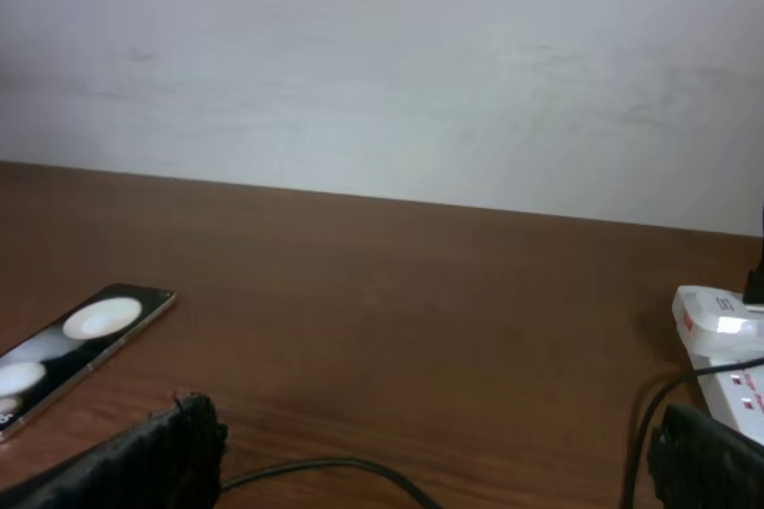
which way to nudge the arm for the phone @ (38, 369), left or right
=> Left.
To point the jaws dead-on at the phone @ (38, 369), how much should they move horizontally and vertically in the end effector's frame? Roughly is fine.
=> Left by 12 in, down by 6 in.
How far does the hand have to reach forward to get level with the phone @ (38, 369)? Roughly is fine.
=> 8 in.
